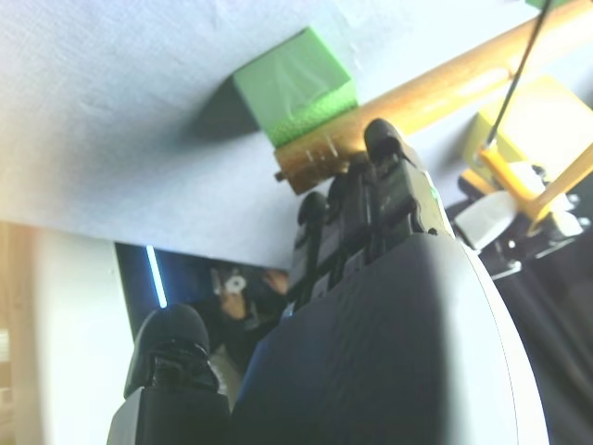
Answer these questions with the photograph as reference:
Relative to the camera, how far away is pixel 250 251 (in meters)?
0.46

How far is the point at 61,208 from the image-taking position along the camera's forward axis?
25.2 cm

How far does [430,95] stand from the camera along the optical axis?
0.20m

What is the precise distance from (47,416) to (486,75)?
69.6cm

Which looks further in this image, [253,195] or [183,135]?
[253,195]

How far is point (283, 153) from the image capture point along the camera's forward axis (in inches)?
7.78

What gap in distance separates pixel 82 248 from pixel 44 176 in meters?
0.48

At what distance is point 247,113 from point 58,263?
0.56 metres

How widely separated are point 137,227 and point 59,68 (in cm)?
16.9

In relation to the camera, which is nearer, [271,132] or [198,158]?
[271,132]

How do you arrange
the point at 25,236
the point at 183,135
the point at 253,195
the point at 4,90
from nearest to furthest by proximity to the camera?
the point at 4,90
the point at 183,135
the point at 253,195
the point at 25,236

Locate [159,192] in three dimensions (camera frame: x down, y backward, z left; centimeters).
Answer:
(-4.2, -28.8, 14.9)

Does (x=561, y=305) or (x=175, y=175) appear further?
(x=561, y=305)

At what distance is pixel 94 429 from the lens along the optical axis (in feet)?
1.52

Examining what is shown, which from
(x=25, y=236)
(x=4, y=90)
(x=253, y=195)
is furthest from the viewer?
(x=25, y=236)

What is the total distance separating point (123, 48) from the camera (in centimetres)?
18.2

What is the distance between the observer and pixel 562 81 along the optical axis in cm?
47.9

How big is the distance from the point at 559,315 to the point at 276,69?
944 millimetres

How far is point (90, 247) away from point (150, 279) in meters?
0.14

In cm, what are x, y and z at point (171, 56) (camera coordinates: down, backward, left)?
(-11.8, -19.8, 9.5)

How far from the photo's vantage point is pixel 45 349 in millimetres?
496

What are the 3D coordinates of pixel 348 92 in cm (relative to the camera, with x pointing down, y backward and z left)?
(-9.7, -20.5, -2.1)

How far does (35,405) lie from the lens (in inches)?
18.13
